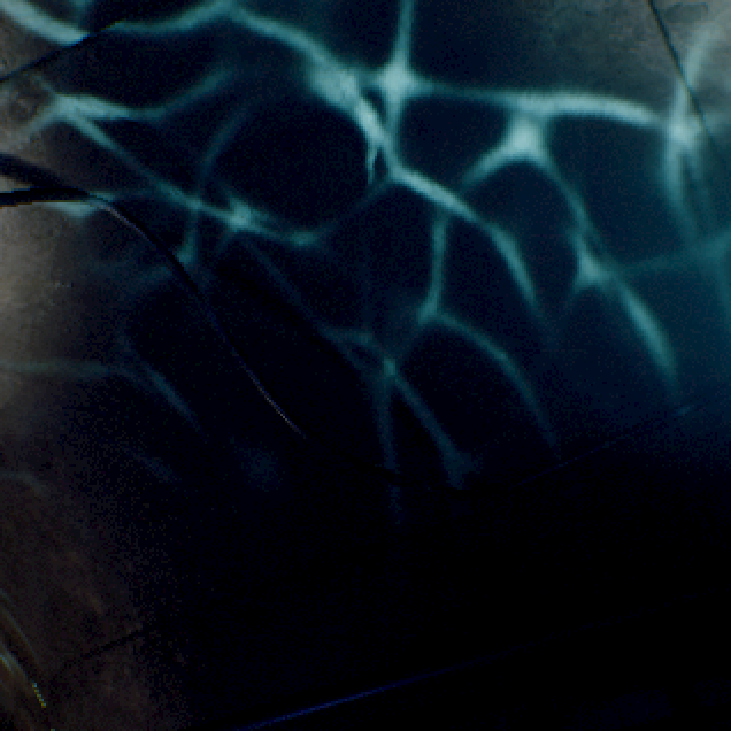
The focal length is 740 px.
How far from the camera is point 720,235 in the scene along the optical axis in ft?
9.97

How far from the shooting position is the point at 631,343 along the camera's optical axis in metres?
3.16

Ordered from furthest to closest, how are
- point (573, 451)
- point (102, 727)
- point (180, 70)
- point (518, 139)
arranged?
point (102, 727) > point (573, 451) > point (518, 139) > point (180, 70)

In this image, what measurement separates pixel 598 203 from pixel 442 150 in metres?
0.66

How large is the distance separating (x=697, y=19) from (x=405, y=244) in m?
1.27

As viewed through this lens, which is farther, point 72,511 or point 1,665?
point 1,665

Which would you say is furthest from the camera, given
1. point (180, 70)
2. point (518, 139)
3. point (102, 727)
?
point (102, 727)

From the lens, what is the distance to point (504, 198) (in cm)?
306

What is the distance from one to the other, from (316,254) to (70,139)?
0.98m

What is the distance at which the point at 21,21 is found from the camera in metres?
2.35

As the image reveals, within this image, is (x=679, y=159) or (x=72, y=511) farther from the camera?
(x=72, y=511)

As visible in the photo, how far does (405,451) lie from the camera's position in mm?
3367

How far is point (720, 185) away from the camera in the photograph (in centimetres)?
299

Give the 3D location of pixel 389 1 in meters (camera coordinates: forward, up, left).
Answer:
(2.66, 1.17, -0.08)

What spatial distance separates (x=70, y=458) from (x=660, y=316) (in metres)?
2.79

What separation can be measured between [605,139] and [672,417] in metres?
1.12

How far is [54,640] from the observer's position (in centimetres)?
413

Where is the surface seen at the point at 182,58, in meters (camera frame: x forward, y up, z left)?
(2.69, 1.00, 0.61)

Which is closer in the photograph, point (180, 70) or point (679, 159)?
point (180, 70)

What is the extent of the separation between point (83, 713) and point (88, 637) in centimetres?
52

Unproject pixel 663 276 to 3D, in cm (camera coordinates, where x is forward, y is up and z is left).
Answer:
(310, 34, -123)

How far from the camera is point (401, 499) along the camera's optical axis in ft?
11.1

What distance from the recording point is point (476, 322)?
127 inches
